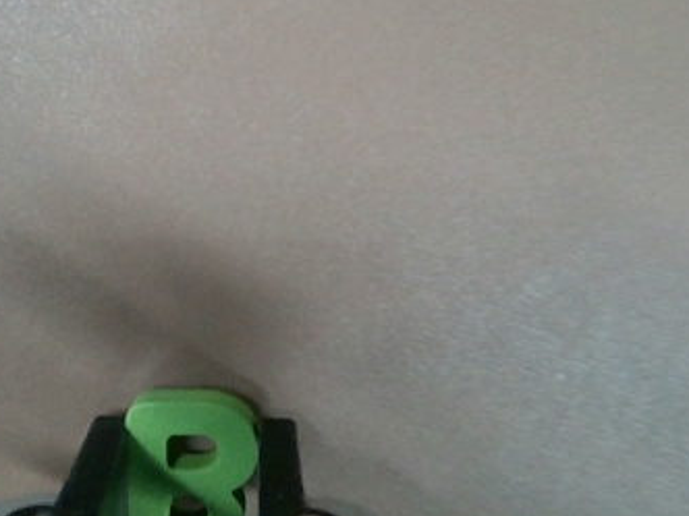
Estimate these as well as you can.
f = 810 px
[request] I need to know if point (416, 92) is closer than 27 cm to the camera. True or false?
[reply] True
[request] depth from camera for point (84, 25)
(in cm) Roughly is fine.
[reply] Roughly 14 cm
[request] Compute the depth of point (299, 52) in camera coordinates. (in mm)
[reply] Roughly 151 mm
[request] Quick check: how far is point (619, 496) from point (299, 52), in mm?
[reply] Roughly 113 mm
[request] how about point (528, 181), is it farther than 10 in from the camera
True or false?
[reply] False
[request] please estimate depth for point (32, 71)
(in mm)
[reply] Roughly 144 mm
